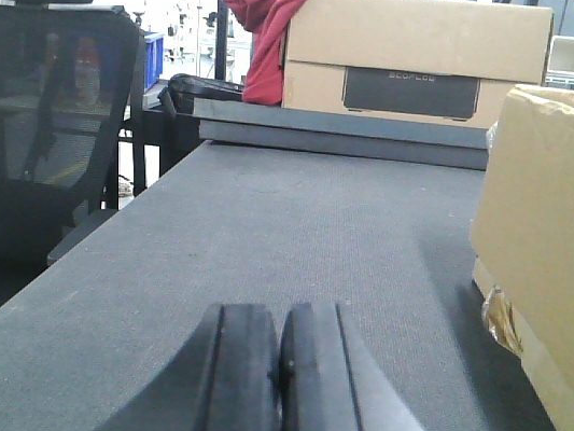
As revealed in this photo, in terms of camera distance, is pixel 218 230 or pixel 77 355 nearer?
pixel 77 355

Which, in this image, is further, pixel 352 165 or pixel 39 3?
pixel 39 3

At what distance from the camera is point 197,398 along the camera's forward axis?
0.246 ft

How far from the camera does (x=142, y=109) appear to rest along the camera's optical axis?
138.1 centimetres

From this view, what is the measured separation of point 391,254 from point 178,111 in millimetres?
991

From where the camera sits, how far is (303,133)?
3.263 ft

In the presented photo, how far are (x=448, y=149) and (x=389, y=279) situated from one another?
543 mm

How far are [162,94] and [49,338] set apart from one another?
1.118 metres

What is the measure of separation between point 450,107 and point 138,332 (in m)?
0.772

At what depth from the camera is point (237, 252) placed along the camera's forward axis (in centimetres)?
55.8

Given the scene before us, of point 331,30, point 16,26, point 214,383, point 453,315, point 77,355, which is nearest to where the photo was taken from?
point 214,383

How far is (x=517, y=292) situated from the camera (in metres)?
0.409

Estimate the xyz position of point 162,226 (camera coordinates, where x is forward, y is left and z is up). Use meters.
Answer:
(0.603, 0.142, -0.013)

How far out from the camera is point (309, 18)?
0.940 meters

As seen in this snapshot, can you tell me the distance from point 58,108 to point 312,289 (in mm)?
792

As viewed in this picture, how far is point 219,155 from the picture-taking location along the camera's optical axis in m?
0.931

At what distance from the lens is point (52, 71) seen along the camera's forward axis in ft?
3.419

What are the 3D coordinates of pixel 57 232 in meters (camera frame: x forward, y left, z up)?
(1.100, 0.477, -0.034)

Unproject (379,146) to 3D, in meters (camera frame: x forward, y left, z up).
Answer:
(1.004, -0.175, 0.132)

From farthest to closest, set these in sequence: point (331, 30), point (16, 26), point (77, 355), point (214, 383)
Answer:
point (16, 26) → point (331, 30) → point (77, 355) → point (214, 383)

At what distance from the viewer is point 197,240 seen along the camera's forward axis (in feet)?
1.887

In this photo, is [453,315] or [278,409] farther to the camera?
[453,315]

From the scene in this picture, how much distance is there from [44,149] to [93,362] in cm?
82.7
